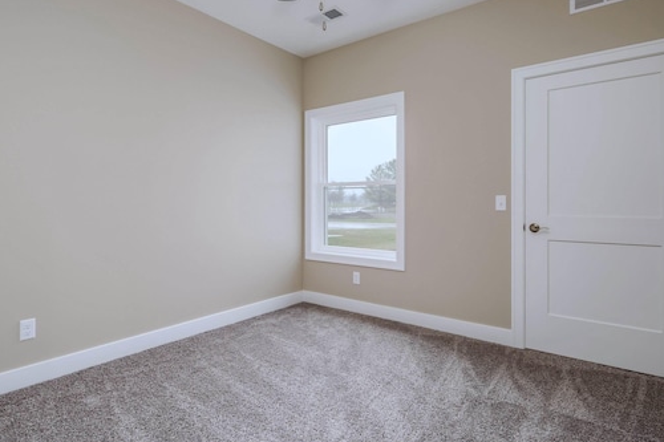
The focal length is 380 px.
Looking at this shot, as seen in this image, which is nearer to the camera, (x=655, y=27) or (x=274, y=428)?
(x=274, y=428)

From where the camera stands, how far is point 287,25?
3.57 meters

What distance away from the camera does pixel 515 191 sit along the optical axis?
3.04m

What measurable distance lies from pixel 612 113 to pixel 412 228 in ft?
5.48

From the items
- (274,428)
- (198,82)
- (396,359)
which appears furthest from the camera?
(198,82)

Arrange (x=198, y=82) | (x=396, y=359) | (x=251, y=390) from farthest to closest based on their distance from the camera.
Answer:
(x=198, y=82)
(x=396, y=359)
(x=251, y=390)

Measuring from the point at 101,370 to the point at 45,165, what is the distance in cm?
142

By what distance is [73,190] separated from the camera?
8.26 ft

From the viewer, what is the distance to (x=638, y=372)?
259 centimetres

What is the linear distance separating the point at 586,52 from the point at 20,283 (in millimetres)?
4038

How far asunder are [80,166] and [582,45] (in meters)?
3.57

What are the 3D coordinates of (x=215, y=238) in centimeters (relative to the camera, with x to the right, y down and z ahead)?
(-107, 16, 344)

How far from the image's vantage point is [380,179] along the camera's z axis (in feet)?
13.0

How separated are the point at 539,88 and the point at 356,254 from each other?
2217 millimetres

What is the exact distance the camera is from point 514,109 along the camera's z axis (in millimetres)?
3040

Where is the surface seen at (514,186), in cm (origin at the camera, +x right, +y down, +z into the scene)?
(142, -26, 305)

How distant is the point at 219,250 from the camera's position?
11.4 feet

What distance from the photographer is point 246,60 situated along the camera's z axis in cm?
372

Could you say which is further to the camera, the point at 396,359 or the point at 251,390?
the point at 396,359

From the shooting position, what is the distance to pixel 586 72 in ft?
9.13

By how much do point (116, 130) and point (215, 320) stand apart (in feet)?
5.83

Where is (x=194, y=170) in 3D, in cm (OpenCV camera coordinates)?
(-119, -43, 326)

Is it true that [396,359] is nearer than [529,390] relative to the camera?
No
